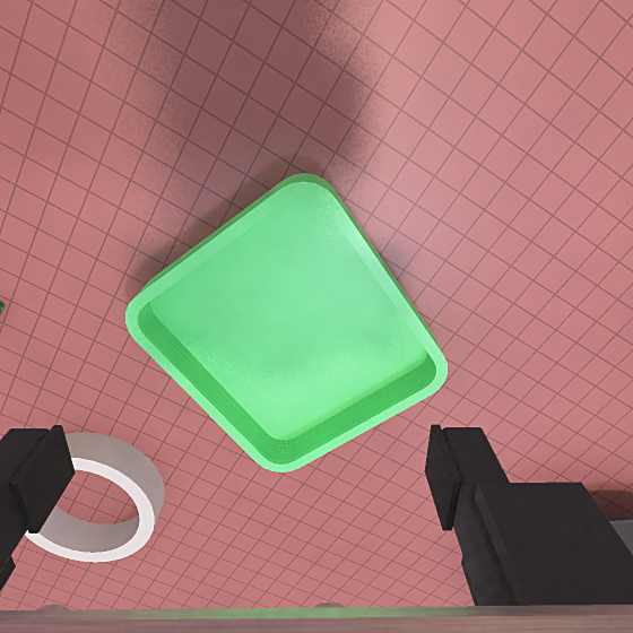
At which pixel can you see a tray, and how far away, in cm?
(288,328), 27.8 cm

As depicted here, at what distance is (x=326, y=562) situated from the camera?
0.369 metres

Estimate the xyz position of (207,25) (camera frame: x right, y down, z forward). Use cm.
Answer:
(-5.0, -13.3, 21.5)

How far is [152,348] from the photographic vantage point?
25.8cm

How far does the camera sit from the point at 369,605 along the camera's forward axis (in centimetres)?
39.2

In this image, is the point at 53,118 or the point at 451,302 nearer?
the point at 53,118

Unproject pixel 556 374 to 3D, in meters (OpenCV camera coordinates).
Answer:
(0.151, 0.037, 0.296)

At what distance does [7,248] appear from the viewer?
0.260 metres

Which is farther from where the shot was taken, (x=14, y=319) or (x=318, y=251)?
(x=14, y=319)

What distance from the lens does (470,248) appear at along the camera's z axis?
0.261 meters

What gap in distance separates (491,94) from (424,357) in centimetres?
14.6

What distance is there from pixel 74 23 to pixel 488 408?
12.16 inches

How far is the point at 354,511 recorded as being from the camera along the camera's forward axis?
0.346 m

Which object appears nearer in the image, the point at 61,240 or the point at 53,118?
the point at 53,118

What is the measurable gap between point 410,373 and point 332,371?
0.157 feet

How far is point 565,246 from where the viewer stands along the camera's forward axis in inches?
10.25

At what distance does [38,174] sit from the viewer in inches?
9.56

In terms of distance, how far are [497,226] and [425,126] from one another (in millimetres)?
67
